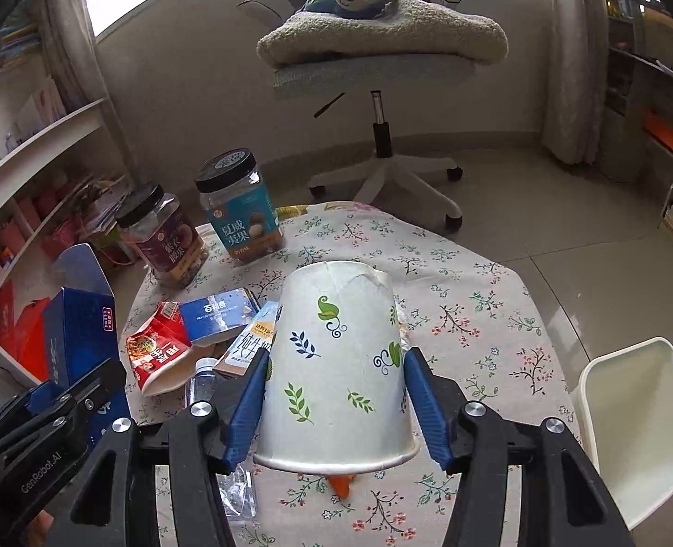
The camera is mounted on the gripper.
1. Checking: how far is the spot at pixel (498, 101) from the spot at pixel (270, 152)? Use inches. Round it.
44
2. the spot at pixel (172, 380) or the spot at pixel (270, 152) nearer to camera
spot at pixel (172, 380)
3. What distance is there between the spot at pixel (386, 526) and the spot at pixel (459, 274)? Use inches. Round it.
12
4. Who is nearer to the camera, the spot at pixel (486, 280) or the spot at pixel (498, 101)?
spot at pixel (486, 280)
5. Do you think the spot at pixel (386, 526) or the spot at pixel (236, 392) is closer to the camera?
spot at pixel (236, 392)
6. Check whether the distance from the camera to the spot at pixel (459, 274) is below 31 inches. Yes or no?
Yes.
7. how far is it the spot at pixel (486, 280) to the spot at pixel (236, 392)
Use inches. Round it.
13
